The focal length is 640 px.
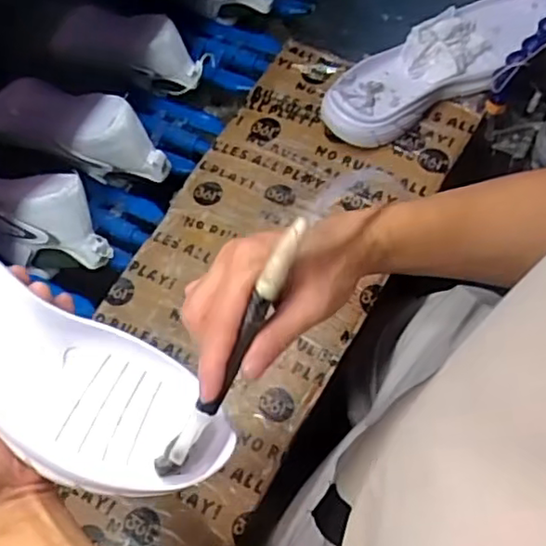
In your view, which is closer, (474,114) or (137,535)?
(137,535)

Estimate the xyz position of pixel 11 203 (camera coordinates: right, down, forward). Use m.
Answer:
(-0.279, -0.073, 0.677)

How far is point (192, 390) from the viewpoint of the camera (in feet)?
1.39

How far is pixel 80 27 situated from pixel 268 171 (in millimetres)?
309

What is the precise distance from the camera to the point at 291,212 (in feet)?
2.31

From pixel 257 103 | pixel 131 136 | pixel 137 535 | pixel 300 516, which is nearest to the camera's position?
pixel 137 535

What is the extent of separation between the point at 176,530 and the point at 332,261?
1.025ft

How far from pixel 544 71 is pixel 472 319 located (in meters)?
0.36

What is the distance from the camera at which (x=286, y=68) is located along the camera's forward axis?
31.27 inches

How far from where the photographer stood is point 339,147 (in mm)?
734

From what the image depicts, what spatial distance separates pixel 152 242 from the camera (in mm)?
696

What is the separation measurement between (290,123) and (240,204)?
0.397ft

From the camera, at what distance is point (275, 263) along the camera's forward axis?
1.226ft

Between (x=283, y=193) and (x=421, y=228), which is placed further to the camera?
(x=283, y=193)

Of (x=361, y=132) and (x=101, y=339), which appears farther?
(x=361, y=132)

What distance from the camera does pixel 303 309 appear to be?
0.39 meters

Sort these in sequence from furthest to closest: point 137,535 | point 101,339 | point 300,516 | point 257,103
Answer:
point 257,103 > point 300,516 > point 137,535 > point 101,339

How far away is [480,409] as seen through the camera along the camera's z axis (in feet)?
1.29

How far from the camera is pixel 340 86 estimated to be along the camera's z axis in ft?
2.38

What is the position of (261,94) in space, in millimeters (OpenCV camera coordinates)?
(-15, -211, 782)

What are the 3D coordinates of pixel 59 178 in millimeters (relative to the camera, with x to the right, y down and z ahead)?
(-230, -101, 690)

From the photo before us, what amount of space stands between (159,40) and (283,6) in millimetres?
216

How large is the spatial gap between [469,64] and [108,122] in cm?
41.2
